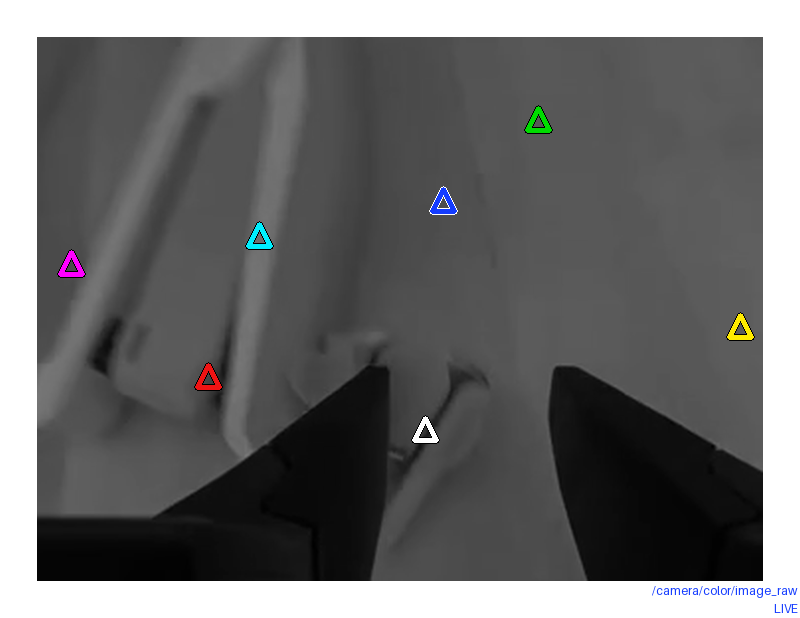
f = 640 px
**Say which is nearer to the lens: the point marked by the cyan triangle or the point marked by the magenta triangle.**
point marked by the cyan triangle

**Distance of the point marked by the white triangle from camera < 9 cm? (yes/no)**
no

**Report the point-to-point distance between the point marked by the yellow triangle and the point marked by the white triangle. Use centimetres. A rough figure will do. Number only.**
9

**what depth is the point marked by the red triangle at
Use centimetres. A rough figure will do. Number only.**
17

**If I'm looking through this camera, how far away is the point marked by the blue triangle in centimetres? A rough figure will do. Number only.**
20

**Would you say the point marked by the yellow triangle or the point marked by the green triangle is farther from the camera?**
point marked by the green triangle

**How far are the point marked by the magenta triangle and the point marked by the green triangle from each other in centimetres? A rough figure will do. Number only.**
17

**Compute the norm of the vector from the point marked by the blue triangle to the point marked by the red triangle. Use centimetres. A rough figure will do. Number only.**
9

